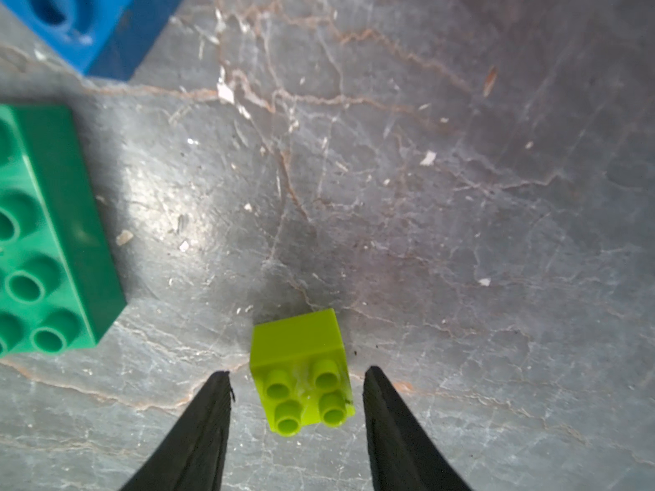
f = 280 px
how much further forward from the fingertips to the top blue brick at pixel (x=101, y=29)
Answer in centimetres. 0.5 centimetres
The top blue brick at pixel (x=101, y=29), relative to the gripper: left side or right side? left
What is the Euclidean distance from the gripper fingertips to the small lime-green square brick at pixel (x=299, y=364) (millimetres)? 14 millimetres
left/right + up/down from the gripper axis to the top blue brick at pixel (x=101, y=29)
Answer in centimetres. 4.0 centimetres left, 9.7 centimetres up
